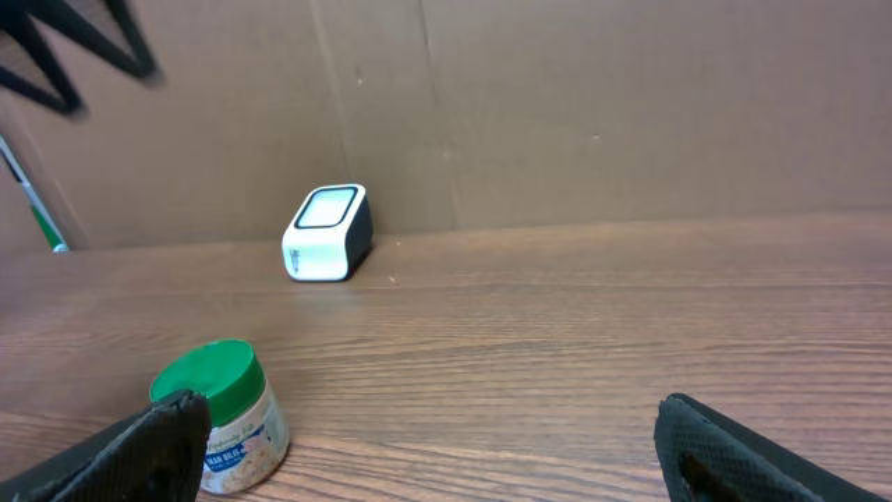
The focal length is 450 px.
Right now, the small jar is 25.2 cm from the gripper tips.
